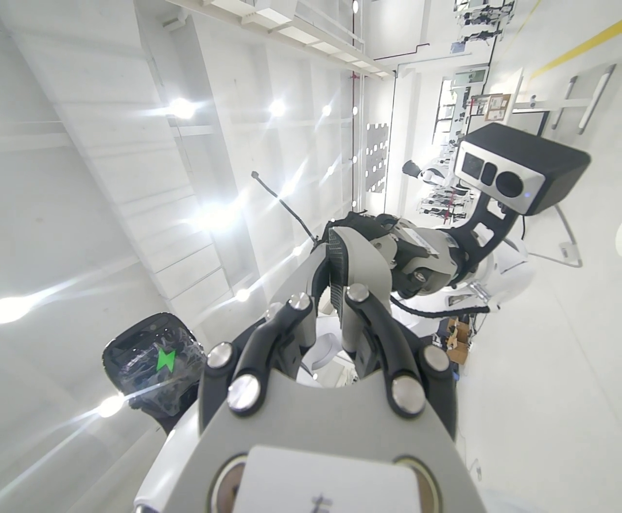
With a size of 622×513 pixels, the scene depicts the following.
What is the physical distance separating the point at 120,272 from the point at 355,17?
9.41 meters

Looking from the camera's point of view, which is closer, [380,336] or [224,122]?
[380,336]

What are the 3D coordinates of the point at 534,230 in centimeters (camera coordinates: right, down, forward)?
(230.5, -10.3, 243.9)

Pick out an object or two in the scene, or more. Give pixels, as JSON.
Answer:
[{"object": "black zip tie", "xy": [284, 204]}]

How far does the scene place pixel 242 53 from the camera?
4.56m

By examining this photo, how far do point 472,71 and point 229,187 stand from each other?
24.454ft

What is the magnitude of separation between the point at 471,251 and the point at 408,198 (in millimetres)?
8165

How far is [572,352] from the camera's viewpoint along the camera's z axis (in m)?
1.48

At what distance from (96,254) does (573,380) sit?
20.097ft

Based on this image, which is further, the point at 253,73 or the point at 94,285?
the point at 253,73

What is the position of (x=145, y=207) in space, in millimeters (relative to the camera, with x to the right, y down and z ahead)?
(-3336, -579, 3918)

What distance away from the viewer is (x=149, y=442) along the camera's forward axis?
4245 millimetres

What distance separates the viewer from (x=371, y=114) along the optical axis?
8472mm

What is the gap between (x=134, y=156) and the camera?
3675mm

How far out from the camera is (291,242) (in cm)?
671.4

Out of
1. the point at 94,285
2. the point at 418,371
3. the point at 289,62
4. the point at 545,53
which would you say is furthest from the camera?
the point at 289,62

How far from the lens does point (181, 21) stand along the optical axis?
12.597 feet

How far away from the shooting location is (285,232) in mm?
6462
